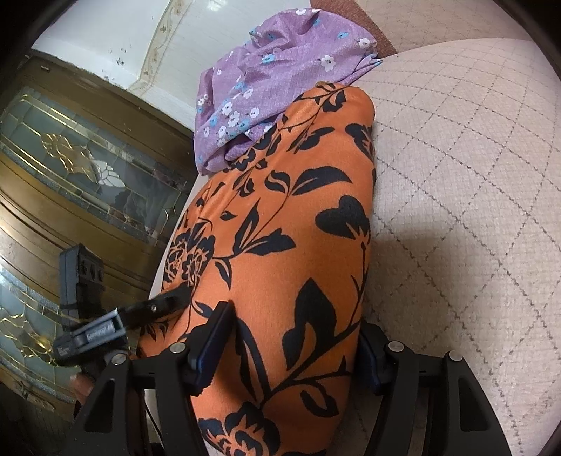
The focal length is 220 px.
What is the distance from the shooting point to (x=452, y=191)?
0.304ft

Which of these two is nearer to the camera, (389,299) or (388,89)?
(389,299)

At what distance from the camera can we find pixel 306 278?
0.277 ft

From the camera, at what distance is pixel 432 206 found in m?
0.100

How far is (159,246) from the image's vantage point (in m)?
0.852

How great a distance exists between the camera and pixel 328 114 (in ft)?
0.398

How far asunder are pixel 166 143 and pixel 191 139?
0.399 feet

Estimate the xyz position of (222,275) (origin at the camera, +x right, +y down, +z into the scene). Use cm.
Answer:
(-3.3, 1.7, 11.5)

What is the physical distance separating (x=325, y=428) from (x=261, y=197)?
0.442ft

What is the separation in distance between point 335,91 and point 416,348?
0.555 ft

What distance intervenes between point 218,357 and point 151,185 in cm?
97.7

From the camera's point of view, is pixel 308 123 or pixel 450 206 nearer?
pixel 450 206

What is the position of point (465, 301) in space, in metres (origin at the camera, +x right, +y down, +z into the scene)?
(0.083, 0.025, 0.069)

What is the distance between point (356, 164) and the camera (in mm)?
102

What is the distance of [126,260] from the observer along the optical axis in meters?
0.747

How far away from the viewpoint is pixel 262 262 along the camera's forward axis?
0.096 meters

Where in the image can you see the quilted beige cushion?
(473, 175)

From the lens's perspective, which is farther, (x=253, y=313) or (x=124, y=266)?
(x=124, y=266)
